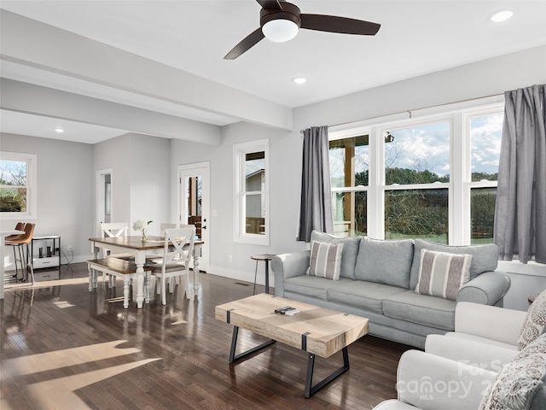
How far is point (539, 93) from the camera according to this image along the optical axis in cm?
319

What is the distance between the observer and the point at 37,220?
7465 mm

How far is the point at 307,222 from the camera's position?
16.0 feet

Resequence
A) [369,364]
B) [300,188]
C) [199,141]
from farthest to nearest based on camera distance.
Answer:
[199,141] → [300,188] → [369,364]

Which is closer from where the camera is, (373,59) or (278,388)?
(278,388)

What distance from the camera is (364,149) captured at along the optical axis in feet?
15.3

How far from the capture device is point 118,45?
3.30 metres

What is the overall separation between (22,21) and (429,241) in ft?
13.9

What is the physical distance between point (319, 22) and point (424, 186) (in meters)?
2.58

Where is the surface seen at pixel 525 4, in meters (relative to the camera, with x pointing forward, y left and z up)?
(2.66, -1.95, 1.54)

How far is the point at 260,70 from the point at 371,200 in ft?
7.00

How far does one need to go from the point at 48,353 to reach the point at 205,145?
4561mm

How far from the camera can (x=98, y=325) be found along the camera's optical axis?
3770 millimetres

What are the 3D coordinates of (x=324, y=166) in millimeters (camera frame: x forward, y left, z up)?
(4766, -713, 536)

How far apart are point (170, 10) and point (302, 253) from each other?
298cm

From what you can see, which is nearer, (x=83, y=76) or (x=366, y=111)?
(x=83, y=76)

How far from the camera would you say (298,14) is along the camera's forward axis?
2.15 meters

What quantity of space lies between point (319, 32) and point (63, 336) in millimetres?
3800

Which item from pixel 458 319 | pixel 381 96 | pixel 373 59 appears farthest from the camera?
pixel 381 96

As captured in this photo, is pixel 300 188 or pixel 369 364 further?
pixel 300 188

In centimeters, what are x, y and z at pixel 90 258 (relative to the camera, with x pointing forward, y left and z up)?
(809, 429, -125)

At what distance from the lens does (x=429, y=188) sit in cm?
408

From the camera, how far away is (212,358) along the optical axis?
9.69ft
